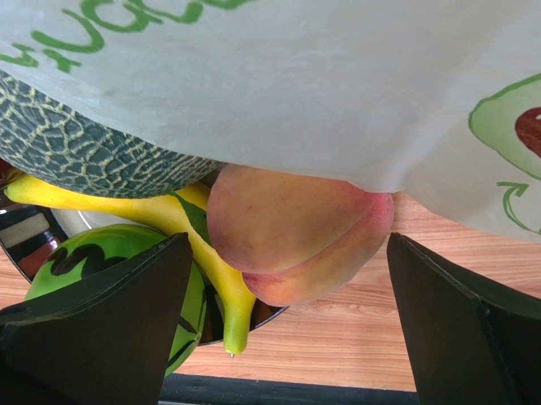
(1) How far do the fingertips need to slide left or right to match up with the bag located at <357, 85> (centimeters)? Format: JSON Use signs: + is right.
Solution: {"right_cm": 1.5}
(2) What depth does the camera see the bag located at <357, 85> at (centimeters)? Format: JSON
Solution: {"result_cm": 7.5}
